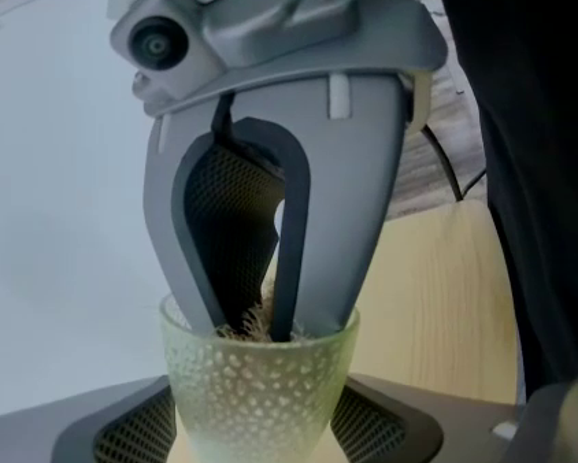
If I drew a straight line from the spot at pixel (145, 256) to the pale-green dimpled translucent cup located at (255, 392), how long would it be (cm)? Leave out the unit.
54.6
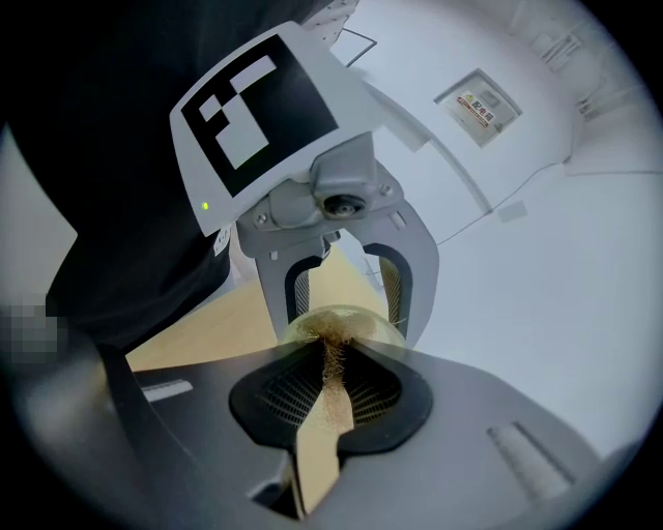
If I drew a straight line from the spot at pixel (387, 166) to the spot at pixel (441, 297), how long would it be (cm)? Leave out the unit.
99.5
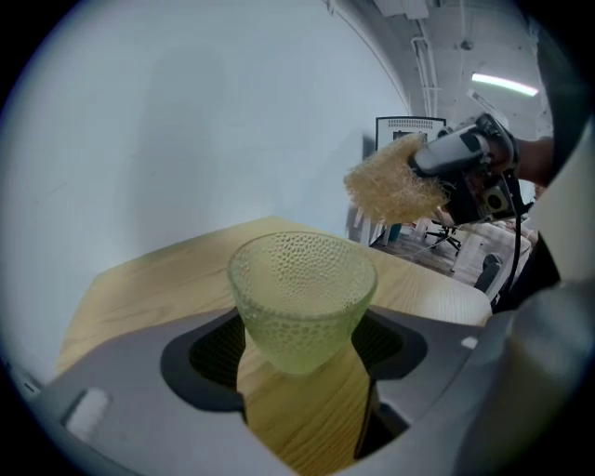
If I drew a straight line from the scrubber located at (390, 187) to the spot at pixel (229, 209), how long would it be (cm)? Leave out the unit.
42.4
